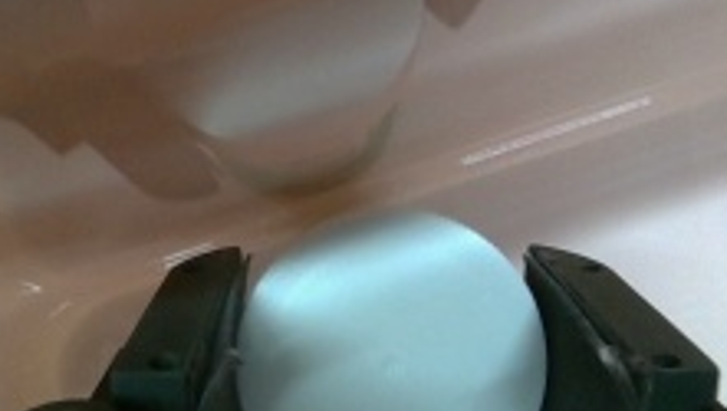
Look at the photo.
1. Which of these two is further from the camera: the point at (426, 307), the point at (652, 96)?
The point at (652, 96)
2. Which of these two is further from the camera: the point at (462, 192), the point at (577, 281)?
The point at (462, 192)
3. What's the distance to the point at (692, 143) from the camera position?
6.0 inches
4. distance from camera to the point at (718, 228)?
6.0 inches
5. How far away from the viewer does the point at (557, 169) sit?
5.9 inches
